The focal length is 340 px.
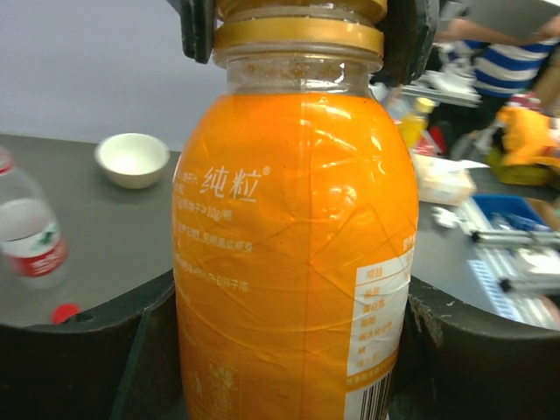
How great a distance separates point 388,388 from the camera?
0.088m

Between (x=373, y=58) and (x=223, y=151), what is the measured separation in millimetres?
39

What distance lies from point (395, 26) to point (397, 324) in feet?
0.225

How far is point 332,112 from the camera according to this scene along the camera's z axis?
0.070m

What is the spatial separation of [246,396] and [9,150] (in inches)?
30.06

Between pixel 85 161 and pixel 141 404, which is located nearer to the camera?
pixel 141 404

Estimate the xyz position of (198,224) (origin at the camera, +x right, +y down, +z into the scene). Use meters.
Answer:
(-0.019, 0.003, 0.074)

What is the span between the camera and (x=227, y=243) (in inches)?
2.77

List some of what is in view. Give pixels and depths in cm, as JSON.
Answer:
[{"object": "white bowl", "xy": [132, 157], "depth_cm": 65.1}]

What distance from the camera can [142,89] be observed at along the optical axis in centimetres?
68.7

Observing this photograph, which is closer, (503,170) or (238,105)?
(238,105)

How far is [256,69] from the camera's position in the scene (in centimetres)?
7.3

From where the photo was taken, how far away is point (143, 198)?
2.074 feet

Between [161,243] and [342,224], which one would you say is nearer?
[342,224]

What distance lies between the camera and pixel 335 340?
0.072m

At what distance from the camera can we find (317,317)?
0.229 ft

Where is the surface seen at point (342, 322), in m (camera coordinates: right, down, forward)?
(0.012, 0.023, 0.071)

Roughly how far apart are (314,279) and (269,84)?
4.2cm
